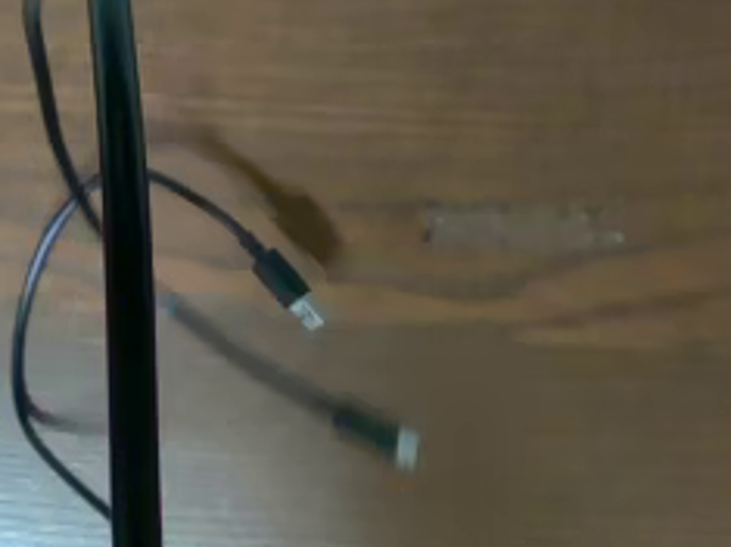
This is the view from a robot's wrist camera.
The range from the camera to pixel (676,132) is 0.440 meters.
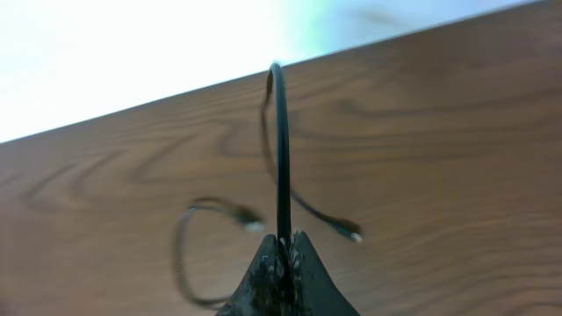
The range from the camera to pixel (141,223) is 0.388 meters.
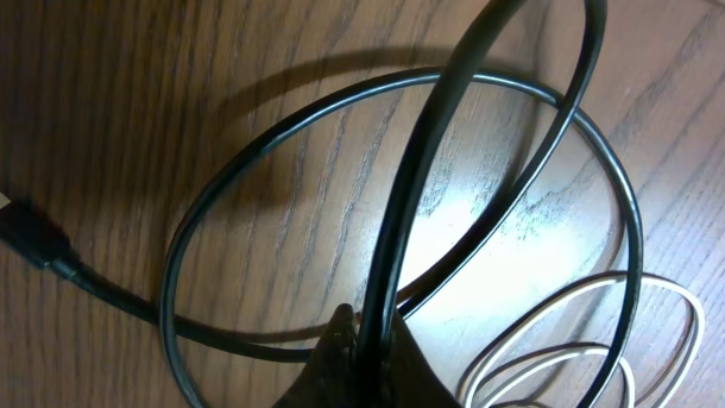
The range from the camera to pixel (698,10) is 0.124 meters.
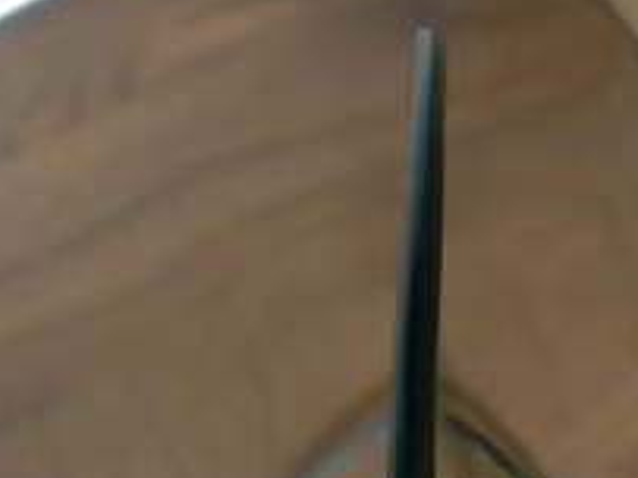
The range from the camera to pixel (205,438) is 0.367 meters.
